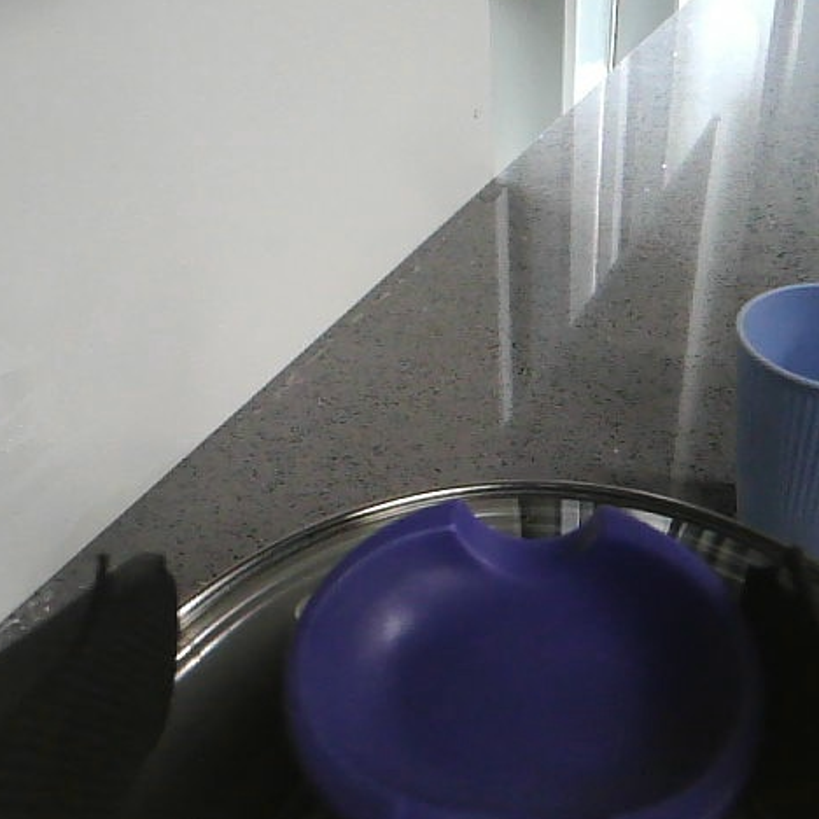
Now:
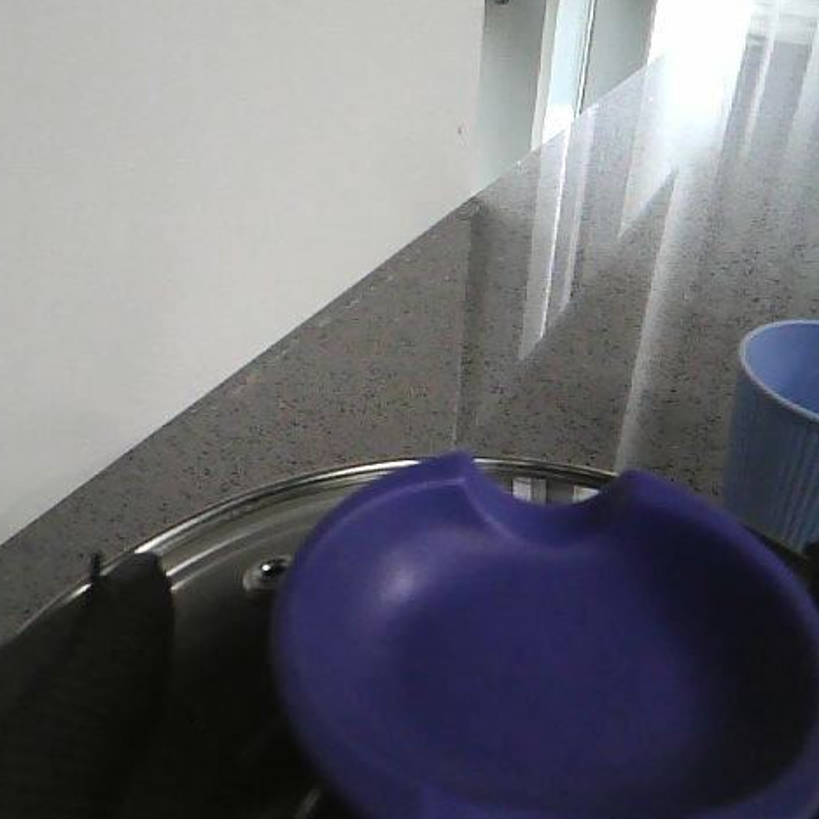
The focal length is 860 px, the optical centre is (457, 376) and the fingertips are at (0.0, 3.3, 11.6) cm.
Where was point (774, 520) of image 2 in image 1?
[783, 482]
